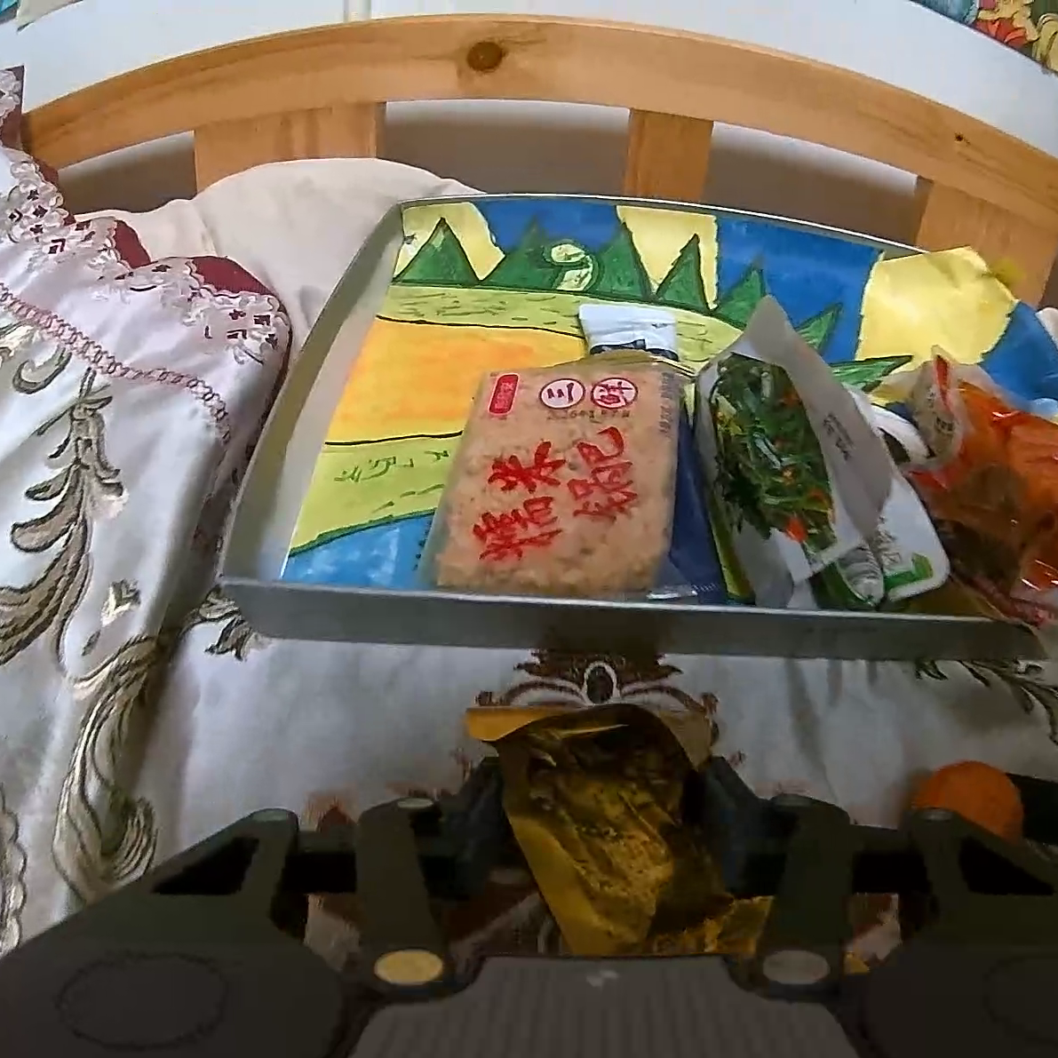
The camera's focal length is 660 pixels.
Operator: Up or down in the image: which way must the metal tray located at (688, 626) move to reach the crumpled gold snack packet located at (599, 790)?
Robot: Down.
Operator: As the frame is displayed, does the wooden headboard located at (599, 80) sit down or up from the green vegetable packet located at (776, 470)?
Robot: Up.
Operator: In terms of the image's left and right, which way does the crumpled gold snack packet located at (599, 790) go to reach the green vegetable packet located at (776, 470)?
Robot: Right.
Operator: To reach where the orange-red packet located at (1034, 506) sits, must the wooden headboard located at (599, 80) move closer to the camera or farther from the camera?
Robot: Closer.
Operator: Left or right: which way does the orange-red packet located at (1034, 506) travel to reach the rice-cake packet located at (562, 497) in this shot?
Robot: Left.
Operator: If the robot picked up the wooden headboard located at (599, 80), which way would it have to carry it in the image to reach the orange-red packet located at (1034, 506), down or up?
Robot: Down.
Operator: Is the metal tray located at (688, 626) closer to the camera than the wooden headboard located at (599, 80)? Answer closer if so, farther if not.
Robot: Closer.
